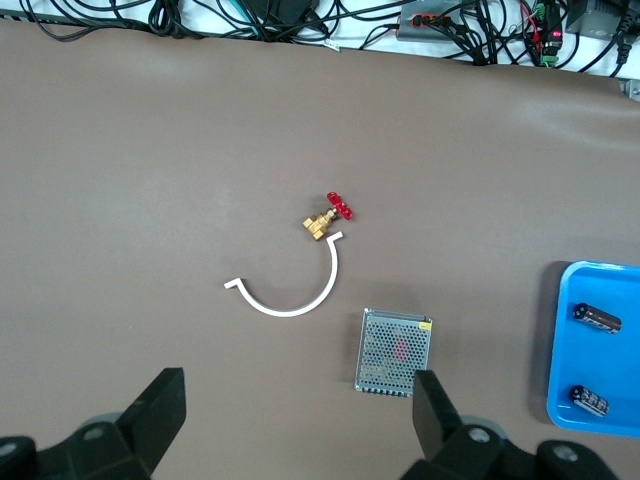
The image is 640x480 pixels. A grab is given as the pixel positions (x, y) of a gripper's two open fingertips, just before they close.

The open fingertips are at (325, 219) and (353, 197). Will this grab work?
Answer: Yes

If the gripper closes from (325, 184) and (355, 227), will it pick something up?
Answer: Yes

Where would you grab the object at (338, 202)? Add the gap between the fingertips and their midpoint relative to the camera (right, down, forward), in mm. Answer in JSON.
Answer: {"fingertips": [[328, 214], [348, 199]], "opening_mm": 39, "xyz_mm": [25, -59, 614]}

